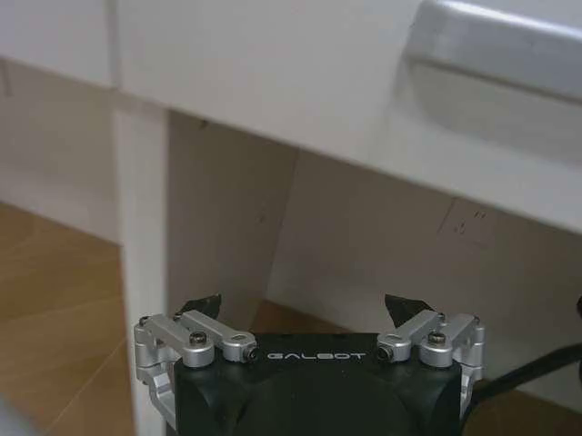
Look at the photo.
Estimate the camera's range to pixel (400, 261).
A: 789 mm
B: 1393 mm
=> A: 789 mm
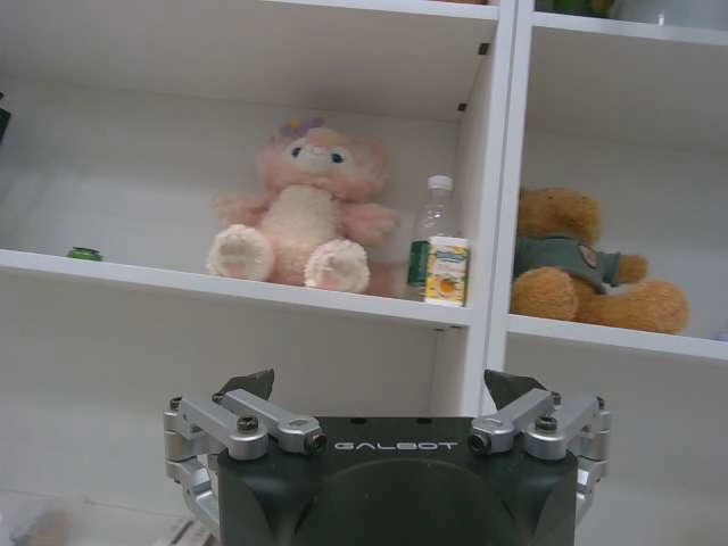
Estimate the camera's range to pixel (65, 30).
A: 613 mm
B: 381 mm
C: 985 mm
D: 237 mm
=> A: 613 mm
